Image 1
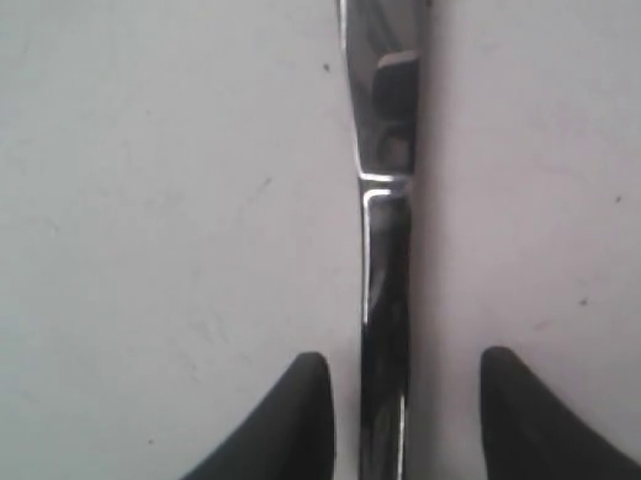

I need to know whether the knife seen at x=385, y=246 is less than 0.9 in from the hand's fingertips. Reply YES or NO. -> NO.
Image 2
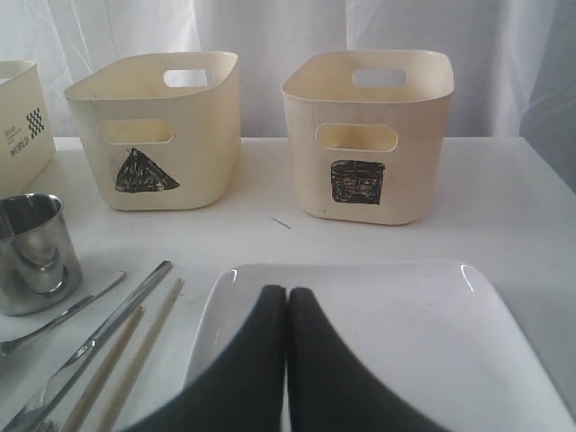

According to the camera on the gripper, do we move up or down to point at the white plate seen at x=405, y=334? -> Should be down.
